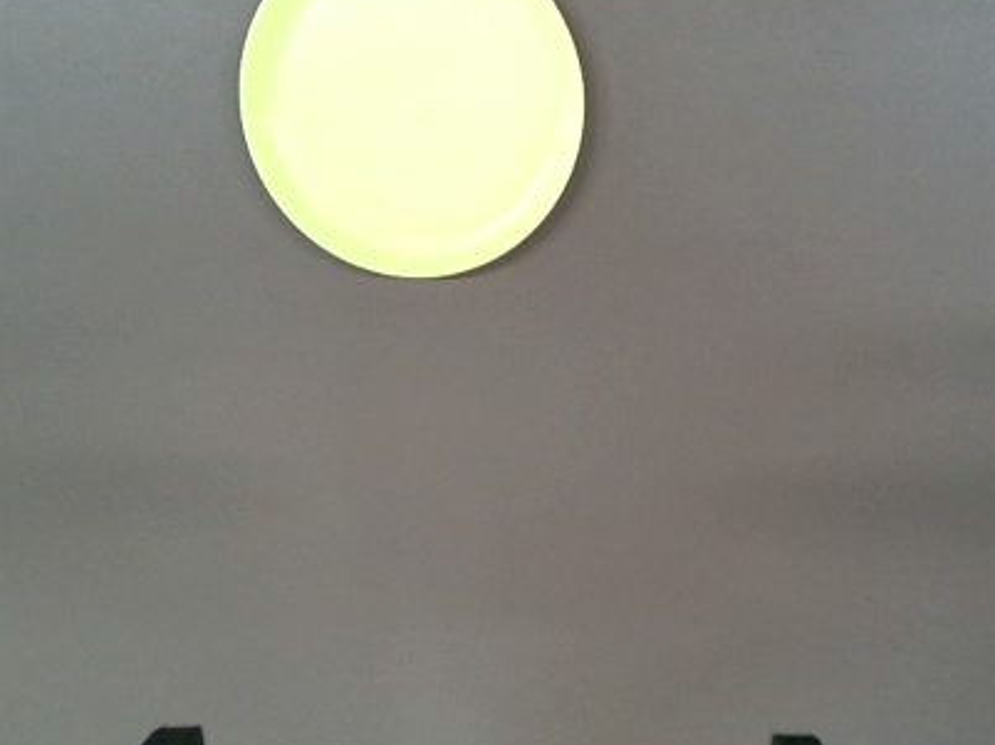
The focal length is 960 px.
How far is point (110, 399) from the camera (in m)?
0.586
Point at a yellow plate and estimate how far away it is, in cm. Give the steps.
Location: (409, 60)
Edges: (241, 97), (582, 97)
Span in the image = 582 − 241 = 341 px
Physical span ≈ 18.5 cm
Distance from the camera = focal length × physical span ÷ span in the image = 960 × 18.5 ÷ 341 = 52.1 cm
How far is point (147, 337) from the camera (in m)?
0.573
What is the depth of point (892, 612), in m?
0.621
